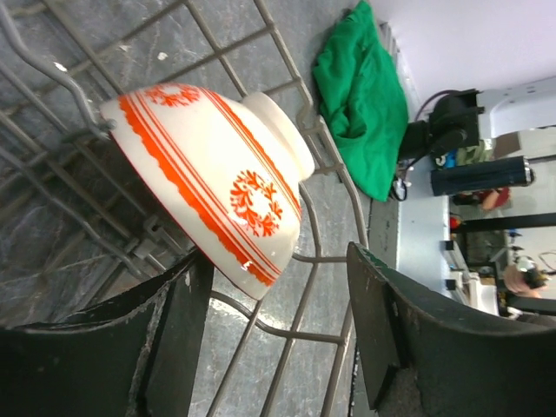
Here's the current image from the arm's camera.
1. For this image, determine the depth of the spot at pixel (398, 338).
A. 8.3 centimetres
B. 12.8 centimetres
A. 8.3 centimetres
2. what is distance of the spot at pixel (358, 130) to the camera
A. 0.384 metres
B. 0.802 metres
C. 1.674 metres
A. 0.384 metres
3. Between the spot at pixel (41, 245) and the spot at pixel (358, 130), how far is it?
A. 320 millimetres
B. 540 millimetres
A. 320 millimetres
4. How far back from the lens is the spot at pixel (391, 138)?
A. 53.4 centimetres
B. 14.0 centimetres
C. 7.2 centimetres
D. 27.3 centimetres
A. 53.4 centimetres
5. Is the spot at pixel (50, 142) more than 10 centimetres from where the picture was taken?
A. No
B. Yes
B. Yes
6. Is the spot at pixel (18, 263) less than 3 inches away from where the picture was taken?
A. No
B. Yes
A. No
